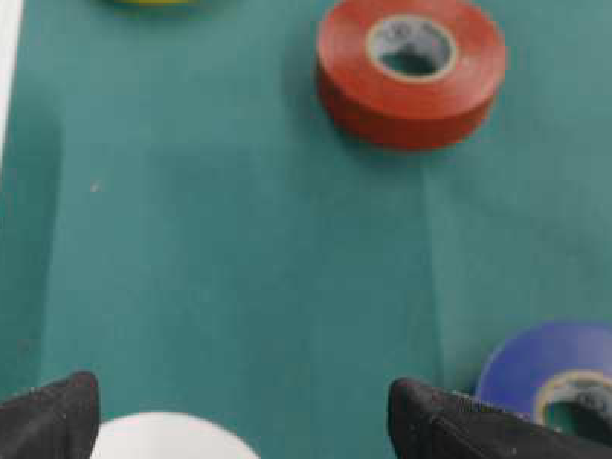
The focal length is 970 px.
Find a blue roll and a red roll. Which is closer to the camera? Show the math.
Blue roll: pixel (594, 366), depth ≈ 31.5 cm
Red roll: pixel (411, 66), depth ≈ 39.5 cm
Comparison: 31.5 < 39.5
Closer: blue roll
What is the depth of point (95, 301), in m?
0.34
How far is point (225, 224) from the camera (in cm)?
36.3
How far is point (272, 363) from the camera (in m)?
0.33
